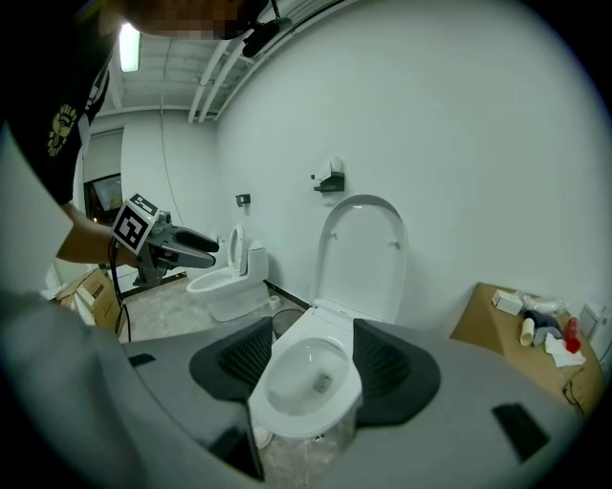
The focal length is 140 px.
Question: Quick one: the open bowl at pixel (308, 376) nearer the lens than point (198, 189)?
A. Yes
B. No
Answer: A. Yes

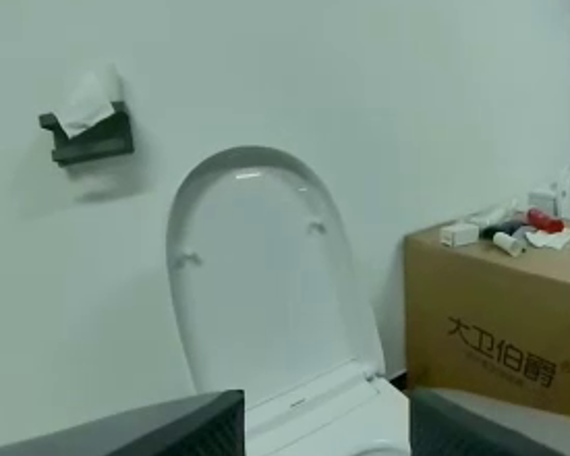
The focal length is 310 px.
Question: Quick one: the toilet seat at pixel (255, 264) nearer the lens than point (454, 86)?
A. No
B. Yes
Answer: B. Yes

